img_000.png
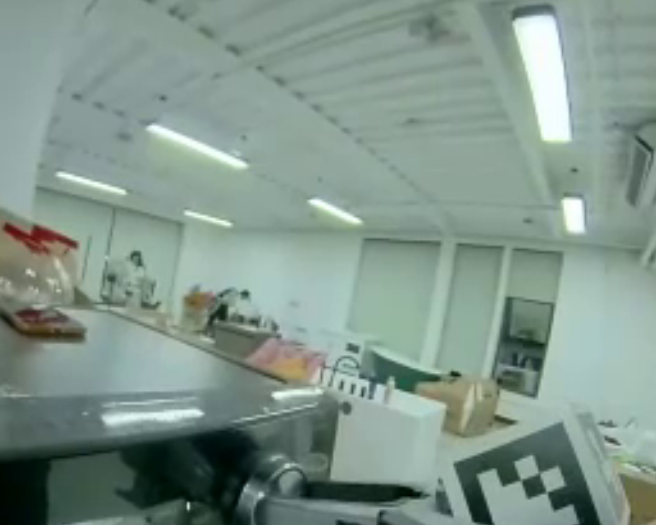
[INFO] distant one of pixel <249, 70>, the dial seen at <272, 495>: pixel <249, 70>
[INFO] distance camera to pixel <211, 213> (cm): 550
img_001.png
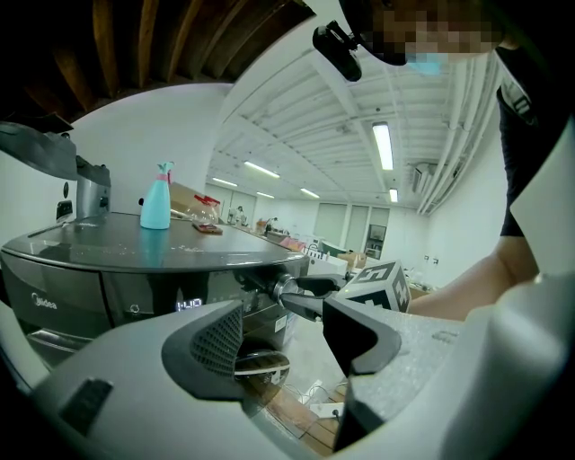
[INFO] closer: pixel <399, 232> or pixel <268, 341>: pixel <268, 341>
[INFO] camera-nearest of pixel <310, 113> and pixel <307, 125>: pixel <310, 113>
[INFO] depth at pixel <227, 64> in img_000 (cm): 282
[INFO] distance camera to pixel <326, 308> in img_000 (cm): 564
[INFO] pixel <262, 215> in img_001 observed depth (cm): 623
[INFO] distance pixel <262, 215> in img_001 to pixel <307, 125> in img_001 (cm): 459
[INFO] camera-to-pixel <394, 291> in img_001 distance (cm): 11
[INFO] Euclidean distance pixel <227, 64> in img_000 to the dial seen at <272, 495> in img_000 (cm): 319
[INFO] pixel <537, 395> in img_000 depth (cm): 483
